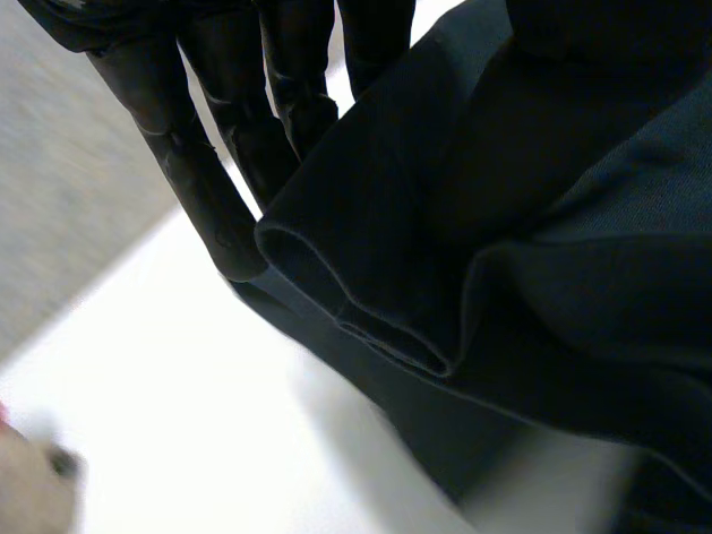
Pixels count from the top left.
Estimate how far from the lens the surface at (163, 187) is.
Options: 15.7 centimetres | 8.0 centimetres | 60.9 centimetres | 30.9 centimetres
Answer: 60.9 centimetres
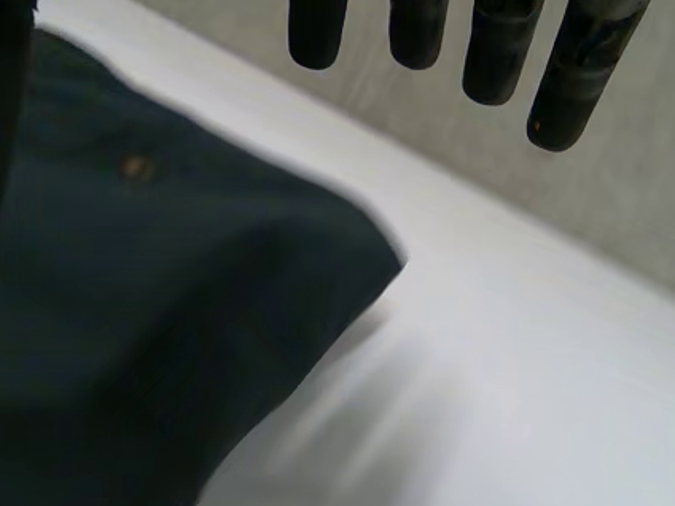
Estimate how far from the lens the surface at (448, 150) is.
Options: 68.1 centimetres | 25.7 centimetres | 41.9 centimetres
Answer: 68.1 centimetres
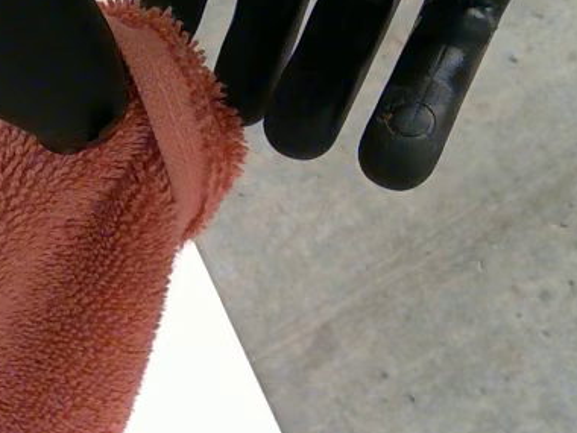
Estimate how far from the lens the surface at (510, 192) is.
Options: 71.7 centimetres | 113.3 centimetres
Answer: 71.7 centimetres
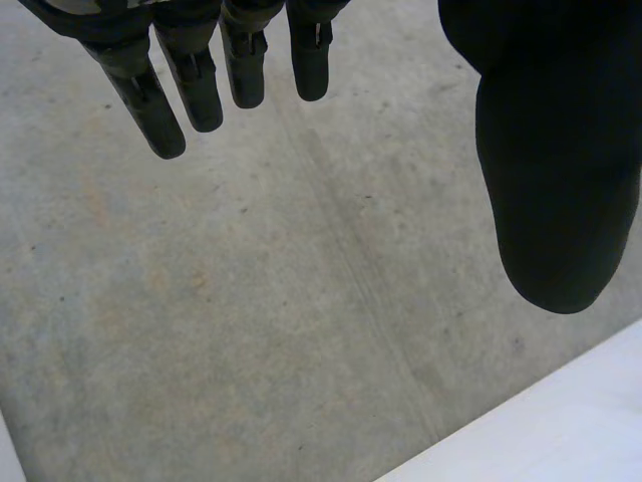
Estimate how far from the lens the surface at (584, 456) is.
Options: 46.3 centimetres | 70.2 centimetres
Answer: 46.3 centimetres
